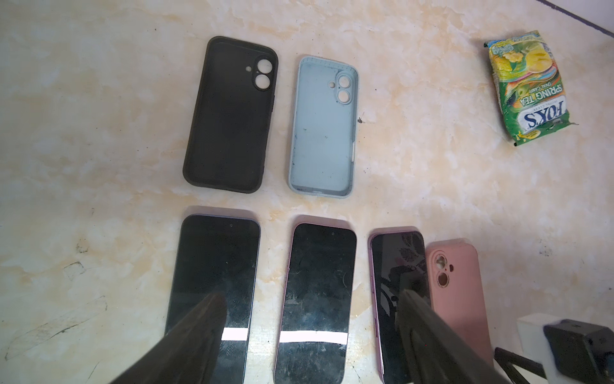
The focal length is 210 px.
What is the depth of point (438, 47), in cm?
31.0
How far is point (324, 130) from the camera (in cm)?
25.1
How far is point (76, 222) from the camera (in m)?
0.18
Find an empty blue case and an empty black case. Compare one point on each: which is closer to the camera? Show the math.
Empty blue case: at (324, 130), depth ~ 25.1 cm
Empty black case: at (229, 116), depth ~ 22.2 cm
Compare the depths: 22.2 < 25.1
Closer to the camera: empty black case
